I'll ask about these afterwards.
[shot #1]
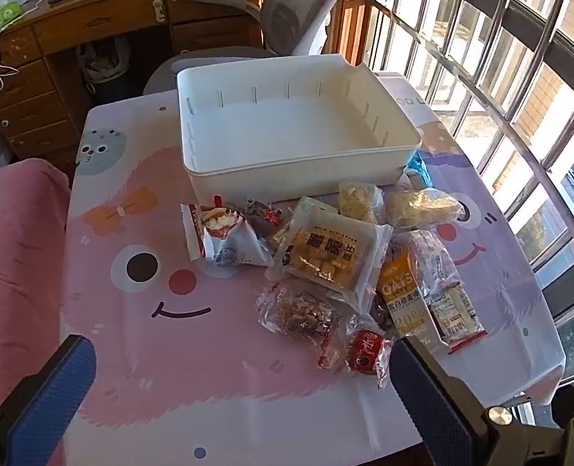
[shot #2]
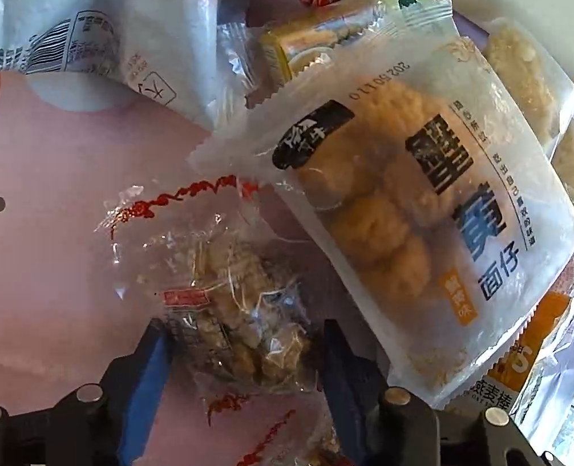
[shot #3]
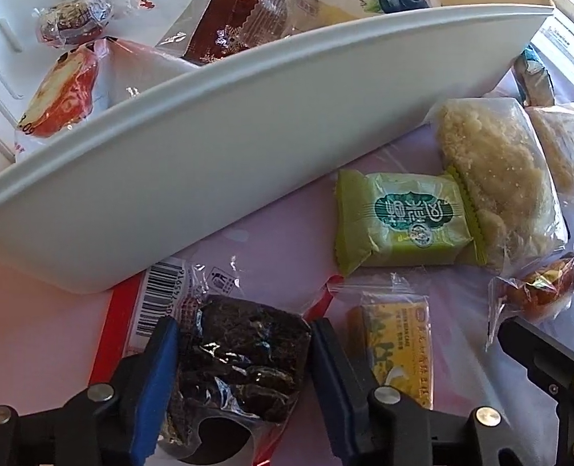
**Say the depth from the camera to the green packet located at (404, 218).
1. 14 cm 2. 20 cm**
1

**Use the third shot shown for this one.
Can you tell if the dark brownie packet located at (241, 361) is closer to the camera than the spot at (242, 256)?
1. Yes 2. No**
1

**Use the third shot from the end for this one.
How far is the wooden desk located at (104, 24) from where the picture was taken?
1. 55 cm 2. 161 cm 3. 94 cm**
3

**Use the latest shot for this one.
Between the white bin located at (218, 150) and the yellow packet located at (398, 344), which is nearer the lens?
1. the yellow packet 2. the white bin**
2

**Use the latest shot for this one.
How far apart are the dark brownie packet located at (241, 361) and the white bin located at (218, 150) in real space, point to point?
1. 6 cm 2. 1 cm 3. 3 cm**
1

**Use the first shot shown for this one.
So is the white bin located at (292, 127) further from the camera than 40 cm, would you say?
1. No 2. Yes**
2

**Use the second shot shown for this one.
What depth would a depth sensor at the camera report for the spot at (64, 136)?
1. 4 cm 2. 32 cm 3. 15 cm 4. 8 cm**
4

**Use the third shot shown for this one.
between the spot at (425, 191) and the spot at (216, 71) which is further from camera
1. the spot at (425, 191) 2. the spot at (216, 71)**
1

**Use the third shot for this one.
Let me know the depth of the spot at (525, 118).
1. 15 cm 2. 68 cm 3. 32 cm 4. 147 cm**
1

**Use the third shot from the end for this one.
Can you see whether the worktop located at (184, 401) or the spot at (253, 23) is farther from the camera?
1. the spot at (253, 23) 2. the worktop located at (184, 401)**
1

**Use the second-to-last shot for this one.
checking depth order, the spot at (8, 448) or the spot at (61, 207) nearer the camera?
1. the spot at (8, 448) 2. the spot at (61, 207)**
1

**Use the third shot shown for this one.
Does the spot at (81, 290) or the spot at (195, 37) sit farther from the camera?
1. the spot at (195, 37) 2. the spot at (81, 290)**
1

